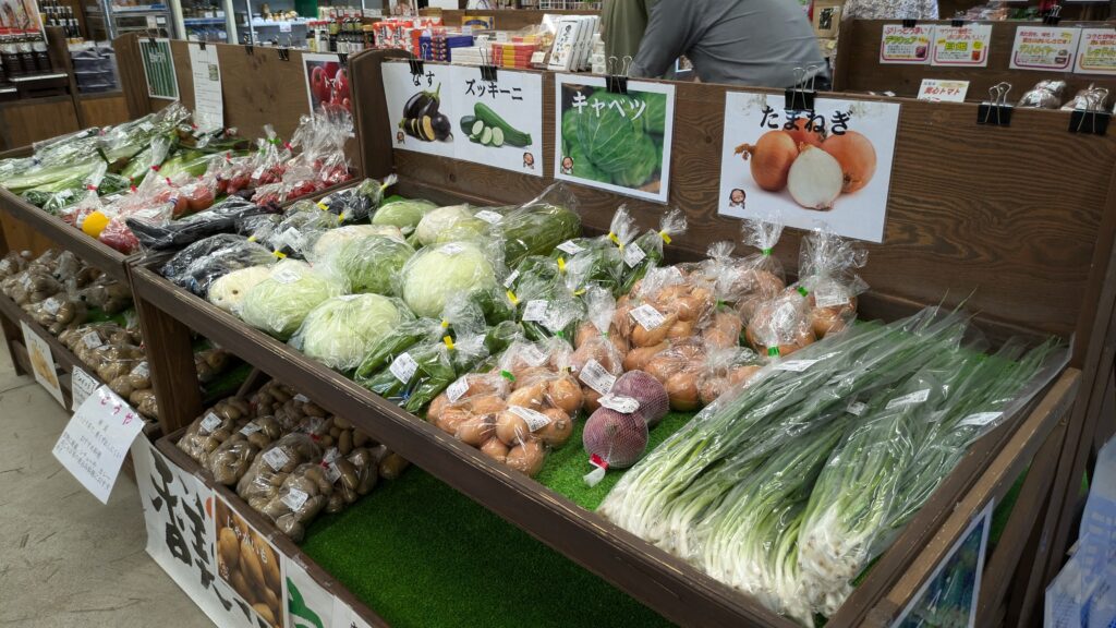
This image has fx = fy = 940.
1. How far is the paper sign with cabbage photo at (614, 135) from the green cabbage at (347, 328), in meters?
That's roughly 0.653m.
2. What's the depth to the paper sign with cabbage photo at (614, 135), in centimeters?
About 186.3cm from the camera.
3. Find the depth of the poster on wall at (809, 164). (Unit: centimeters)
Estimated at 159.4cm.
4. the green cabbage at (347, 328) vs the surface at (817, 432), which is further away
The green cabbage at (347, 328) is further away.
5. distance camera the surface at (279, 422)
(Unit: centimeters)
218.7cm from the camera.
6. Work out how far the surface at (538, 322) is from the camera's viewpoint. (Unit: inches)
Approximately 66.2in.
